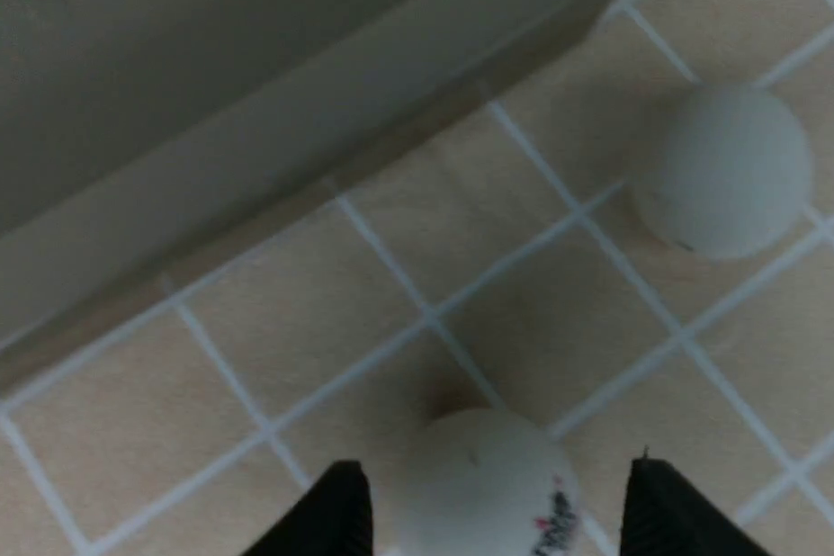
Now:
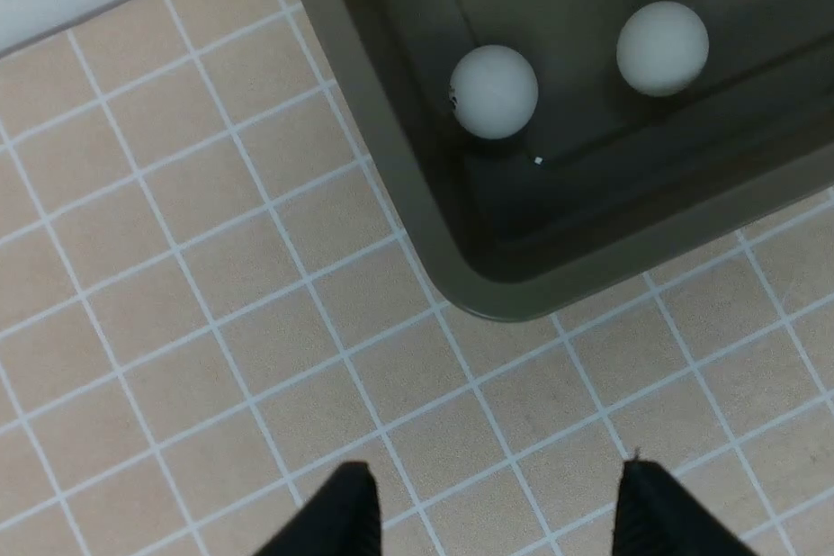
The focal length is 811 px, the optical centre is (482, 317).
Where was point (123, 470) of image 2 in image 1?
out of view
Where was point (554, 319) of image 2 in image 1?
out of view
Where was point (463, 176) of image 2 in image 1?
out of view
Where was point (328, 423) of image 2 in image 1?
out of view
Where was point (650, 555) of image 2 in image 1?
on the gripper
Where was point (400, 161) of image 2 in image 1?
out of view
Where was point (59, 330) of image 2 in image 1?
out of view
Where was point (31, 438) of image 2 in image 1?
out of view
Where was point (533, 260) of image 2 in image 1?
out of view
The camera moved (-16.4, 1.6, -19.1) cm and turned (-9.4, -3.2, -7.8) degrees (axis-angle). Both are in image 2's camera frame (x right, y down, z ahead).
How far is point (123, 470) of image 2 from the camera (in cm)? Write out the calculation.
In image 1: out of view, so can't triangulate
Depth by eye ~ 37.4 cm
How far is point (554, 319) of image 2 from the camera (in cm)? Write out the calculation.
In image 1: out of view, so can't triangulate
Depth by eye ~ 38.1 cm
